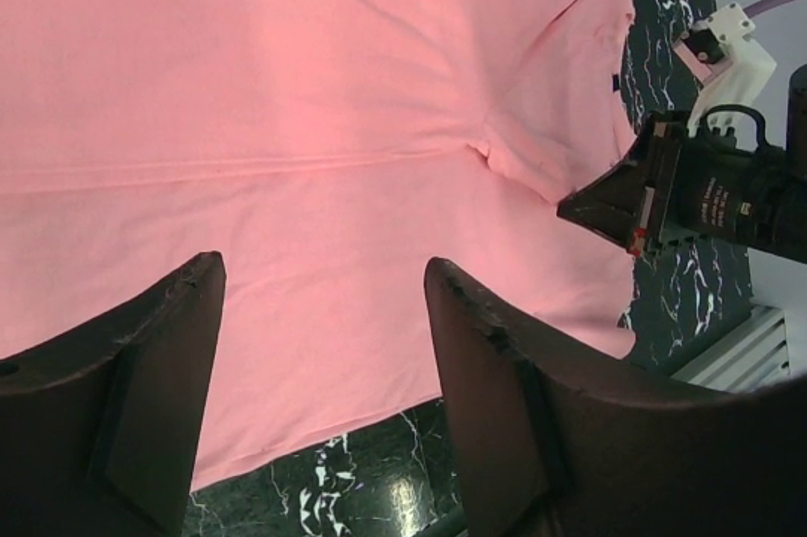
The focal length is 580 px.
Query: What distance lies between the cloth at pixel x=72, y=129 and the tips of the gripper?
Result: roughly 22.3 centimeters
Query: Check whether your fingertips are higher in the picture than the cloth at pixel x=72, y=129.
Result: no
